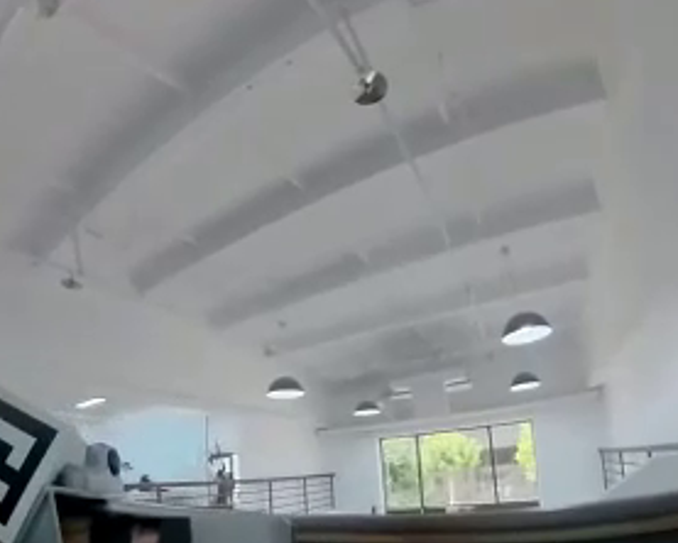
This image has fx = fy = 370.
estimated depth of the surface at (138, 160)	2.78 meters
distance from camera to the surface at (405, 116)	3.15 meters
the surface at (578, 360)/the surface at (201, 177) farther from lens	the surface at (578, 360)
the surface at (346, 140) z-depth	3.33 meters
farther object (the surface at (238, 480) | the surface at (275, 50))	the surface at (238, 480)
